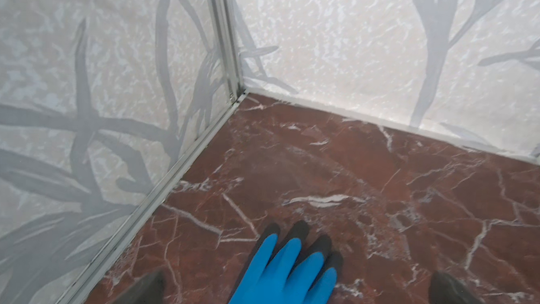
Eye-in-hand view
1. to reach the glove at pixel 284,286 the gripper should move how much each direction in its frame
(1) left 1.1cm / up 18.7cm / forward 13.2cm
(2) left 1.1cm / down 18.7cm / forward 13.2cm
2
